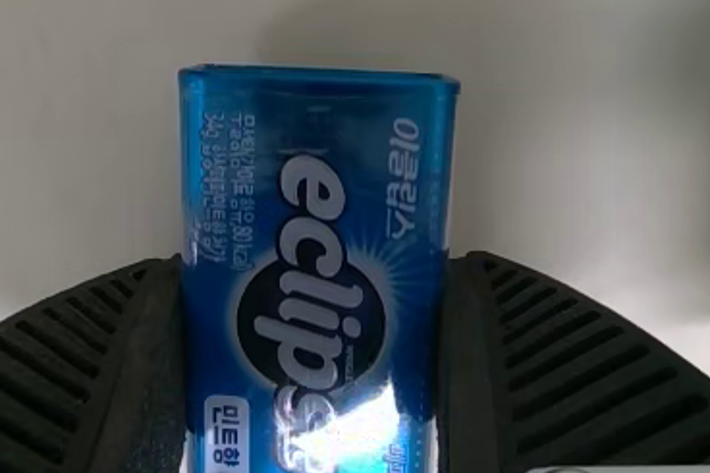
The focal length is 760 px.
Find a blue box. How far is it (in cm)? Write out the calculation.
Position in the image: (315, 168)
Edges: (184, 312), (434, 322)
Size in pixels = sqrt((434 - 184)**2 + (322 - 312)**2) = 250 px
Real size ~ 3.5 cm
Depth = focal length * real size / size in pixels = 760 * 3.5 / 250 = 10.6 cm
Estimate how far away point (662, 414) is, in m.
0.080
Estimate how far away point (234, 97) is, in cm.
9.8
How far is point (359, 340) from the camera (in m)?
0.106
